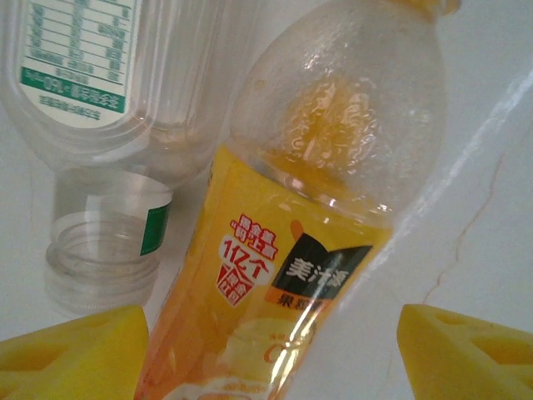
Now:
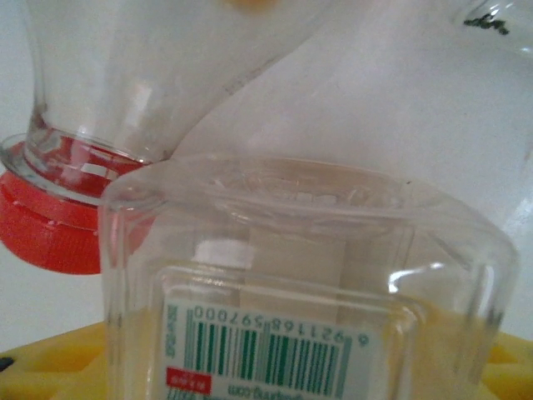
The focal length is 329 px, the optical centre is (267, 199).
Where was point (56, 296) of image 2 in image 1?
out of view
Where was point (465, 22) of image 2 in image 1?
out of view
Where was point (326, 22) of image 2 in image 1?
out of view
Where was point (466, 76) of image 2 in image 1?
out of view
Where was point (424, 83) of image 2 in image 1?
out of view
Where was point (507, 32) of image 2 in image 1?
out of view
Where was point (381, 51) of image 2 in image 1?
out of view
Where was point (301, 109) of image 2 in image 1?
out of view
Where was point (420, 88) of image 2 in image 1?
out of view
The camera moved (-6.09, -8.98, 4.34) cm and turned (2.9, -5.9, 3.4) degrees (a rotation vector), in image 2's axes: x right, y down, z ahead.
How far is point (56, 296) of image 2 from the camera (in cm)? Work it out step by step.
Match in image 1: out of view, so can't triangulate
Depth ≈ 11.6 cm
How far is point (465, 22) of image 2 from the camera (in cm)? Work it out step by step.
Match in image 1: out of view, so can't triangulate
Depth ≈ 7.4 cm
